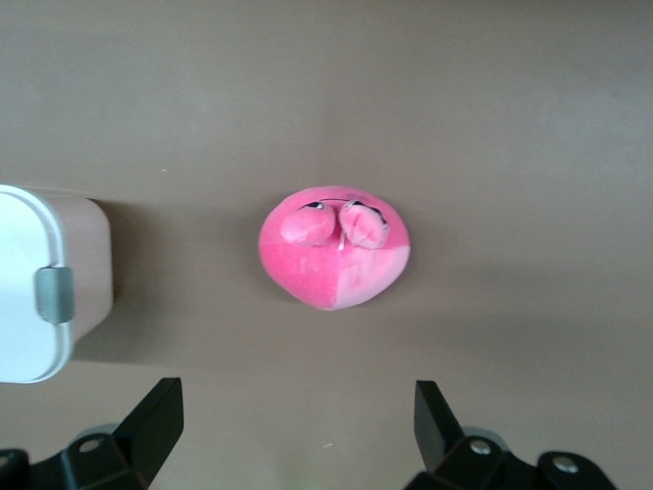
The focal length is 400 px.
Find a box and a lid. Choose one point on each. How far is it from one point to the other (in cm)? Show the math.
Box: pixel (55, 240), depth ≈ 43.9 cm
Lid: pixel (35, 275), depth ≈ 43.3 cm
Gap across the image ≈ 4.3 cm
Depth gap = 43.9 - 43.3 = 0.6 cm
Distance = √(gap across the image² + depth gap²) = √(4.3² + 0.6²) = 4.3 cm
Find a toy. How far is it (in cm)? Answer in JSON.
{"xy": [334, 244], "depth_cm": 43.2}
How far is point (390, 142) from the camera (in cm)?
53.6
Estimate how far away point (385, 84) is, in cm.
52.2
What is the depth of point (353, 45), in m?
0.515
